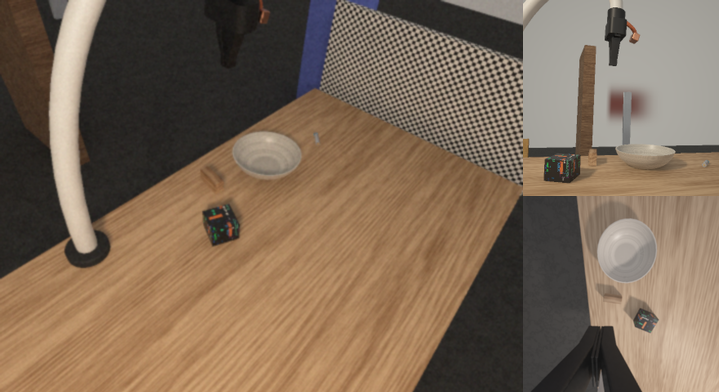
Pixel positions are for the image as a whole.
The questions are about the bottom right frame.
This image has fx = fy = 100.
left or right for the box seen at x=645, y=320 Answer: Right
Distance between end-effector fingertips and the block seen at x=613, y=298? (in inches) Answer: 11.2 in
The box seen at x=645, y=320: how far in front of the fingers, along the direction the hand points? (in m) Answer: 0.263 m
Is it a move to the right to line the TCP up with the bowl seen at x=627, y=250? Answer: Yep
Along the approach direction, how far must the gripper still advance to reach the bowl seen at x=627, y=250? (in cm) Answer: 30.8 cm
